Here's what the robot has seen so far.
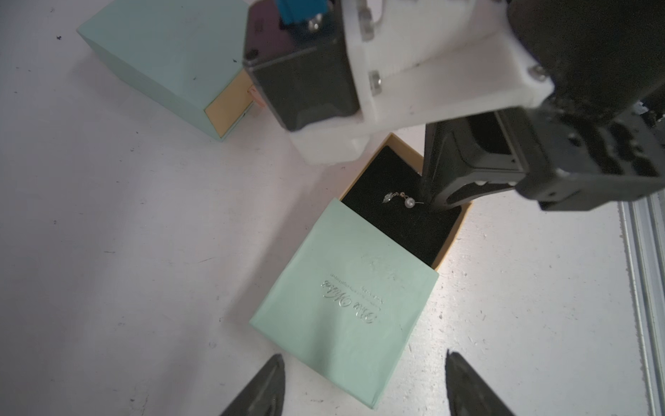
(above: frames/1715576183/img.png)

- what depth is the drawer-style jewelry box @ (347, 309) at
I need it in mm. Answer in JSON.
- {"estimate_mm": 148}
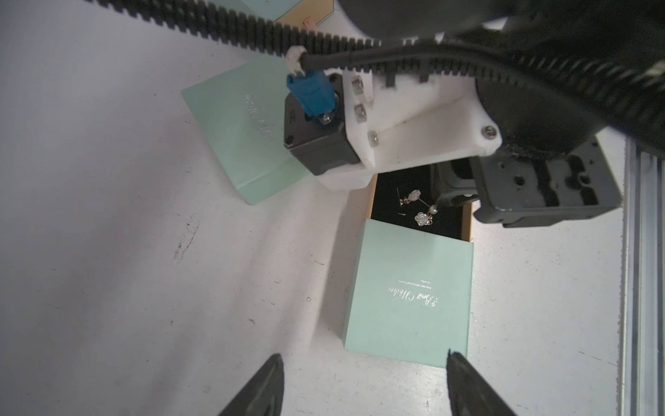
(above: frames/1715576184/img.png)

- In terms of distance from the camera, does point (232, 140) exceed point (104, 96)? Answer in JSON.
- {"estimate": false}
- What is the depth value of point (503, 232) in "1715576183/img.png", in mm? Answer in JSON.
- {"estimate_mm": 217}
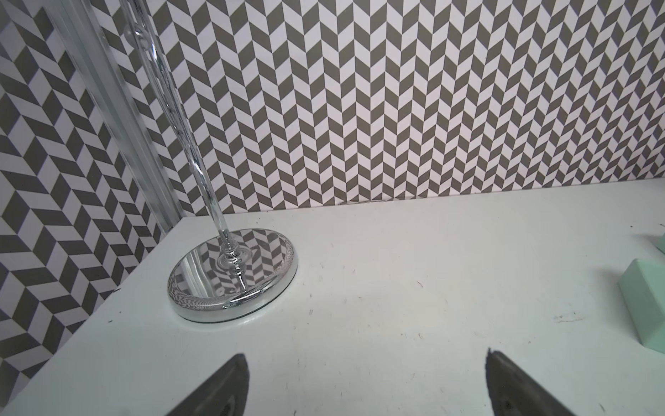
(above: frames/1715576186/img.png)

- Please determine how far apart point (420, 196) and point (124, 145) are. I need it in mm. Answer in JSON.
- {"estimate_mm": 535}
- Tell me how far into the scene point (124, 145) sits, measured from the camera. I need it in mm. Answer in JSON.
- {"estimate_mm": 407}
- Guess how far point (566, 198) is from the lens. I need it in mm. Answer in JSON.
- {"estimate_mm": 411}
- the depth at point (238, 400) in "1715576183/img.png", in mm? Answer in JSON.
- {"estimate_mm": 68}
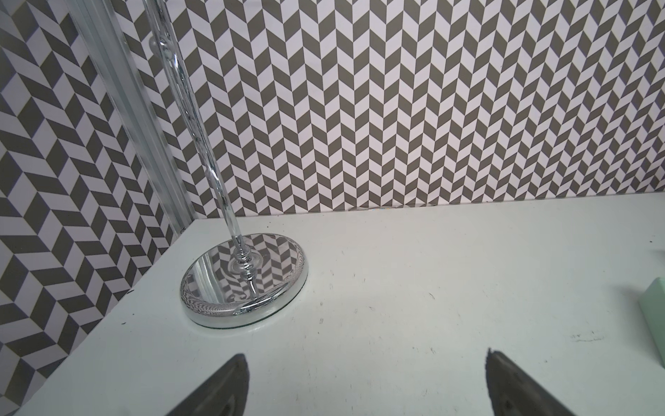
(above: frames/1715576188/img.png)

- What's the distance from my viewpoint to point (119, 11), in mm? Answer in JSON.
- {"estimate_mm": 351}
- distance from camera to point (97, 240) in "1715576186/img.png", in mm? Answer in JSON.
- {"estimate_mm": 365}
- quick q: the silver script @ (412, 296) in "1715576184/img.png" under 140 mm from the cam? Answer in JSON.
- {"estimate": false}
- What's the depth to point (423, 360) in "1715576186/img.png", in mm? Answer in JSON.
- {"estimate_mm": 204}
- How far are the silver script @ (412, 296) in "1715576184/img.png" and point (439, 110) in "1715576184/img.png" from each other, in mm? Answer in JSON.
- {"estimate_mm": 125}
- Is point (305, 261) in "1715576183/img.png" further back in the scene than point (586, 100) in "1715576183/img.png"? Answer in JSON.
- {"estimate": true}
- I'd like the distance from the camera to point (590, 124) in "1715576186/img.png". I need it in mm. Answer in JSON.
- {"estimate_mm": 449}
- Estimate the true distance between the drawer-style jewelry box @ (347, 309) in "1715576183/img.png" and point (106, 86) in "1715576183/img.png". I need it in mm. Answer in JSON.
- {"estimate_mm": 245}
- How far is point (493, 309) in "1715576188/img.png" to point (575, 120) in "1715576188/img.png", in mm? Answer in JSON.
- {"estimate_mm": 414}
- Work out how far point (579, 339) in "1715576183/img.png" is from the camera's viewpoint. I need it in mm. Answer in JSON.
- {"estimate_mm": 202}
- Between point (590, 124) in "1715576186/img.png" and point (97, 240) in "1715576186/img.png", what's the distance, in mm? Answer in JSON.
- {"estimate_mm": 879}
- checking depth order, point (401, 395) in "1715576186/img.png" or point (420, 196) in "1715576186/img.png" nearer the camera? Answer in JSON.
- {"estimate": "point (401, 395) in \"1715576186/img.png\""}
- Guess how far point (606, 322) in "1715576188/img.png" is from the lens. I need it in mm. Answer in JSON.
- {"estimate_mm": 226}
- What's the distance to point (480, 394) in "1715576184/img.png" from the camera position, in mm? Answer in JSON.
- {"estimate_mm": 64}
